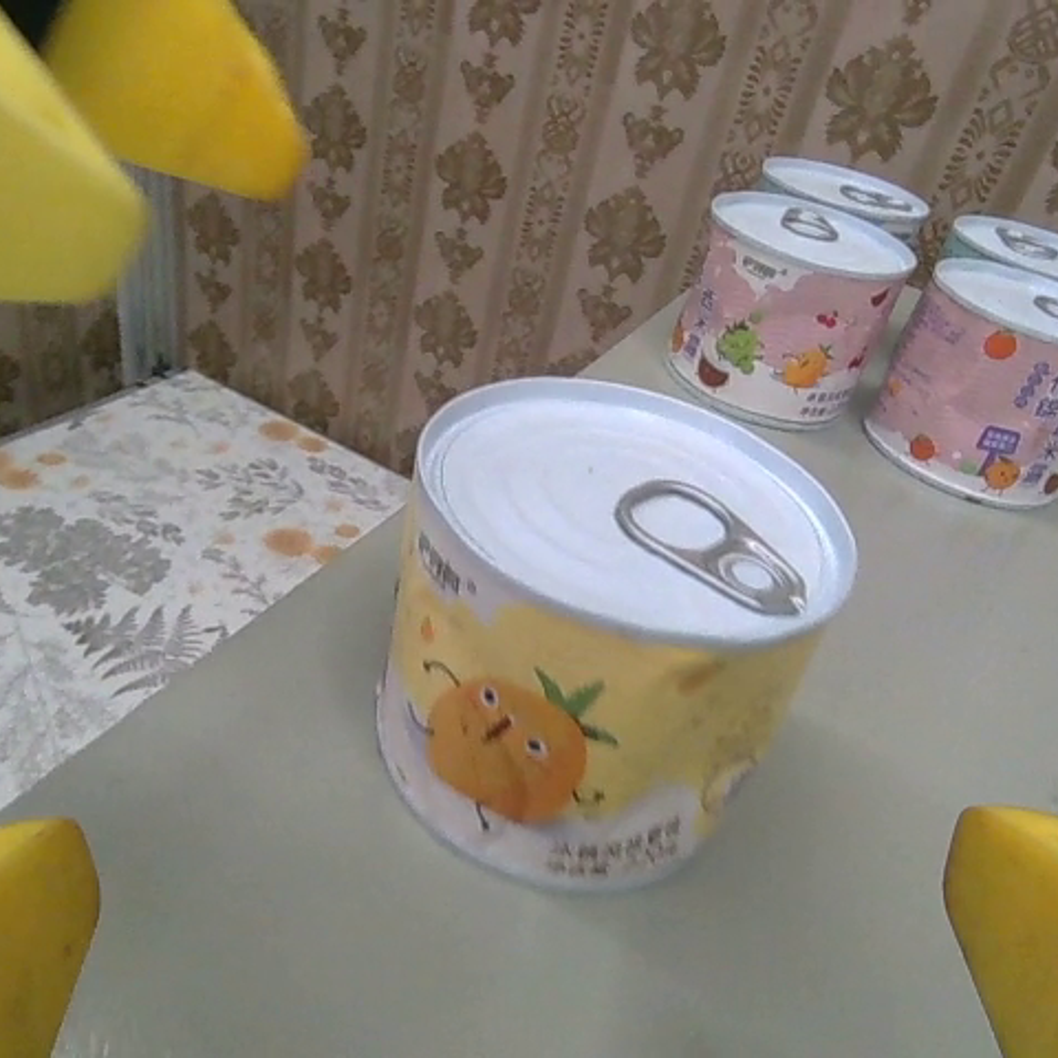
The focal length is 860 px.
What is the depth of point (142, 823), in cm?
14.6
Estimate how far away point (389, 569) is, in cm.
21.0
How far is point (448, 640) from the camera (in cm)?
13.4
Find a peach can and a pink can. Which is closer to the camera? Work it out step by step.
Peach can: at (624, 578), depth ≈ 12.5 cm
Pink can: at (1017, 362), depth ≈ 27.3 cm
Comparison: 12.5 < 27.3
Closer to the camera: peach can
